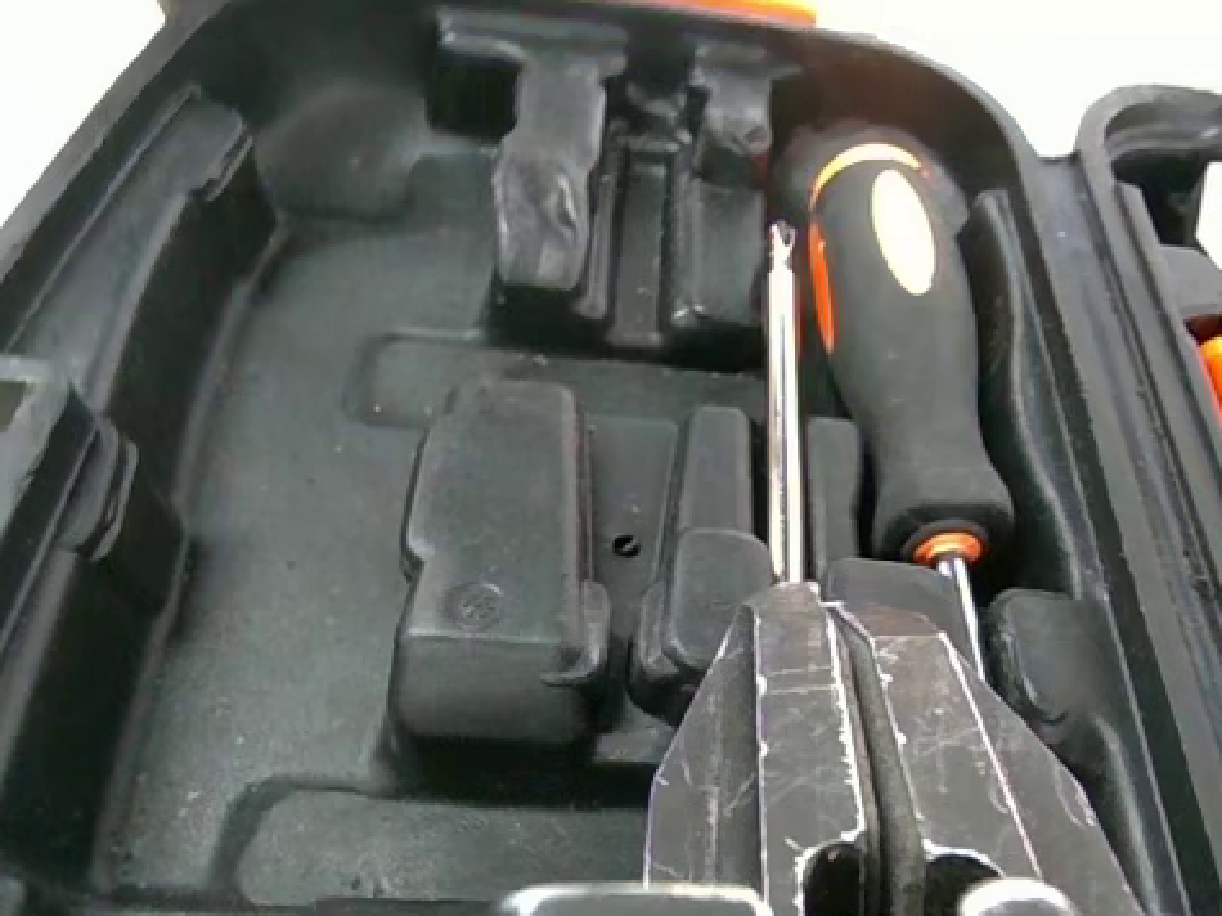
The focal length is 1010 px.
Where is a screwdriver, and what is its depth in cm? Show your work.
Position in the image: (883, 261)
Edges: (852, 416), (976, 393)
Apparent size = √((976 - 852)² + (416 - 393)²) = 126 px
Actual size ≈ 1.8 cm
Depth = focal length × actual size / apparent size = 1010 × 1.8 / 126 = 14.4 cm
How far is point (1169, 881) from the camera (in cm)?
10.7
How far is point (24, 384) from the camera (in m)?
0.112
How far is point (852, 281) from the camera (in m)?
0.156
